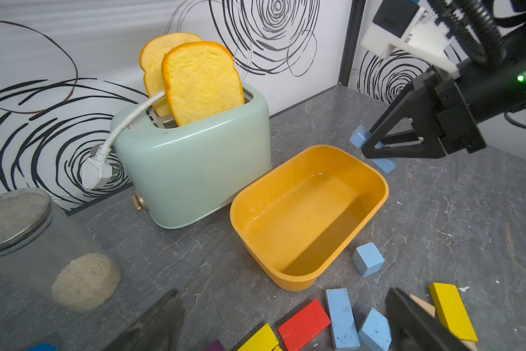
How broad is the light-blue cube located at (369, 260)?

Approximately 3.9 centimetres.

